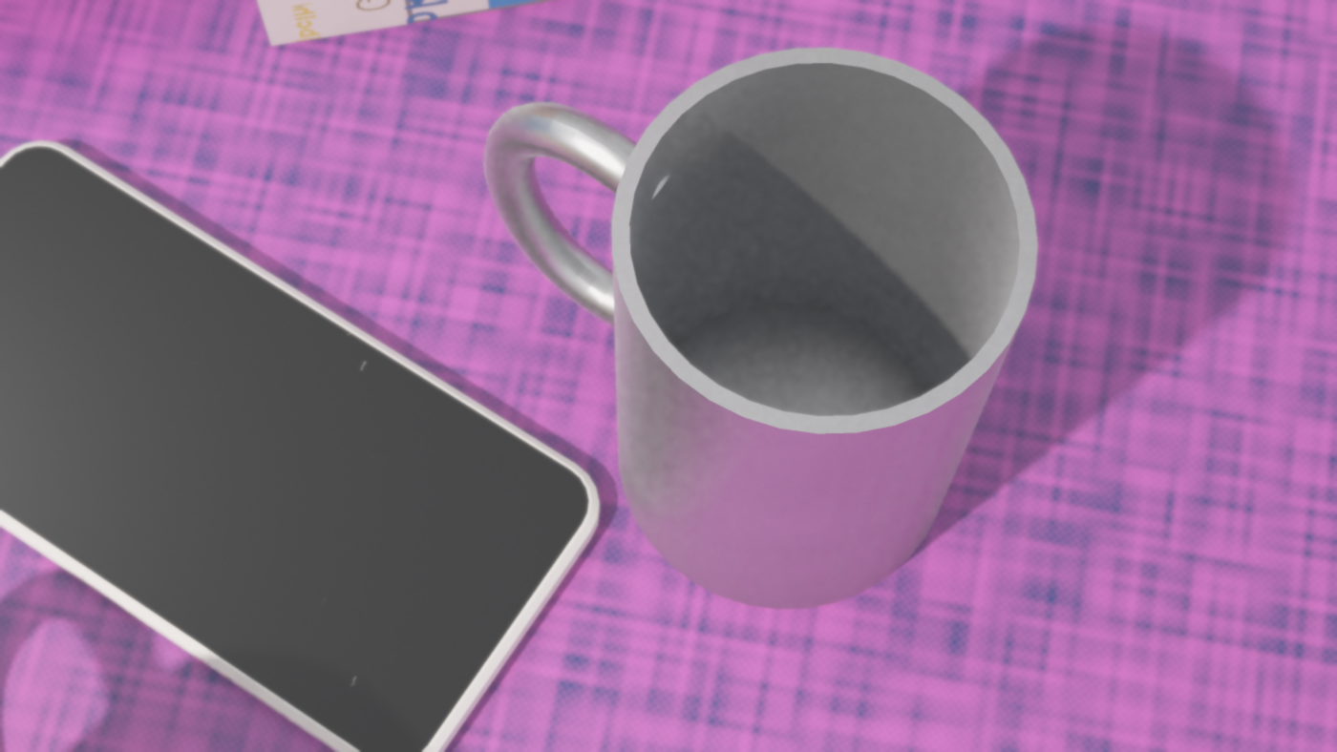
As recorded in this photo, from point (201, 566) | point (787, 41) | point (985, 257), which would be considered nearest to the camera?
point (985, 257)

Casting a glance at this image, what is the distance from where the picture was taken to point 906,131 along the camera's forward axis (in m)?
0.38

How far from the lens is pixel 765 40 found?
1.596 feet

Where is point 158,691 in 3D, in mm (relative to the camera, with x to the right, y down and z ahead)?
(-104, 65, 429)

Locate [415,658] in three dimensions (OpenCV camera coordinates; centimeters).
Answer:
(-5.1, 5.7, 42.4)

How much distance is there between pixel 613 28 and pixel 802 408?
0.10 metres

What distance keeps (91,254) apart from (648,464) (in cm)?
14.2

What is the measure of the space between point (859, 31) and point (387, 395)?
14.1 cm

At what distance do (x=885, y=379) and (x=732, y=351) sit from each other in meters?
0.03

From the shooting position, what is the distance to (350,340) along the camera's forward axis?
17.67 inches

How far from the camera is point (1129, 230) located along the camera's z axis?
0.47 m

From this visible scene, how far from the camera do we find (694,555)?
0.42 meters

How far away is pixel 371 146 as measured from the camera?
0.47 metres

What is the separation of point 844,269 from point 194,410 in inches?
5.52

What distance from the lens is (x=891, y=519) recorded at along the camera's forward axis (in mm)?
392

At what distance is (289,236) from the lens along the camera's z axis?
46.7cm

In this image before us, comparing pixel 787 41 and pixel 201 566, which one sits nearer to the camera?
pixel 201 566

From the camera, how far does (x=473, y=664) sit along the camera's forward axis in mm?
423

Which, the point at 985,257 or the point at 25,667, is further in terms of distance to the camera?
the point at 25,667

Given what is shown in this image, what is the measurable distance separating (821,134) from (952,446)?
0.06m

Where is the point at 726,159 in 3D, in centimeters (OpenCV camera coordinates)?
(1.1, -4.0, 38.7)

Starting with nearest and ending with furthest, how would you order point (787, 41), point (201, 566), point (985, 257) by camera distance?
1. point (985, 257)
2. point (201, 566)
3. point (787, 41)

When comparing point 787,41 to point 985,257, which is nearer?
point 985,257
